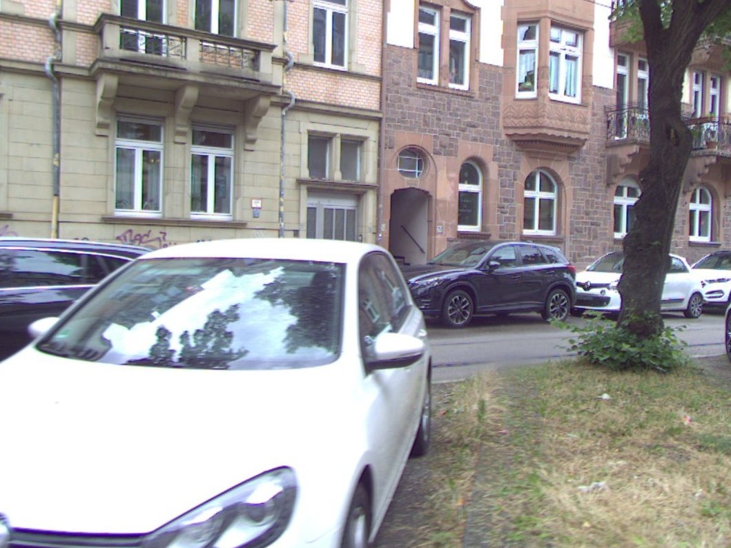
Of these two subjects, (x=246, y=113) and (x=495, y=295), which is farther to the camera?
(x=246, y=113)

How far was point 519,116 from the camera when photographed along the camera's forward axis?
1921cm

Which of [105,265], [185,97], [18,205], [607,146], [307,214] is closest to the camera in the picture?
[105,265]

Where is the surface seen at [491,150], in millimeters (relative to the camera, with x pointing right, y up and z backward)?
(3513, 3340, -19206)

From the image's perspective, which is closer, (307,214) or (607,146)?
(307,214)

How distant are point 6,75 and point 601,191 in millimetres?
17039

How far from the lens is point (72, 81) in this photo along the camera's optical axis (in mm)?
13098

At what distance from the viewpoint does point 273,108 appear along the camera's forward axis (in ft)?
50.6

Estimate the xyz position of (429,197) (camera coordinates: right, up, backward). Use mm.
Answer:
(1679, 1966, -18209)

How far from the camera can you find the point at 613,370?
23.3ft

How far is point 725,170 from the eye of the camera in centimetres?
2491

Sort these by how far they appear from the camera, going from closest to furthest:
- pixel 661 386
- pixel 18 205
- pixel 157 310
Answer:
pixel 157 310
pixel 661 386
pixel 18 205

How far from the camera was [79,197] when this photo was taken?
13302mm

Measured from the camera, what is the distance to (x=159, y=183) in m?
14.3

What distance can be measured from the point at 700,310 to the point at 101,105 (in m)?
14.5

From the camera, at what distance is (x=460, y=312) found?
13157 millimetres

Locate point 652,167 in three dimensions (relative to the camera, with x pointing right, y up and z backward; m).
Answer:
(3.08, 1.11, -7.44)

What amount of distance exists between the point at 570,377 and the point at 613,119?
1993cm

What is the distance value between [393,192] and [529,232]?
4.14 m

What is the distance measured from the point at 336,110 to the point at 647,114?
9961 mm

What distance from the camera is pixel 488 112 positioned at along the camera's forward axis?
1909cm

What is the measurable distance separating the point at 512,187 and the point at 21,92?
13.0 m

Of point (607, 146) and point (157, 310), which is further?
point (607, 146)
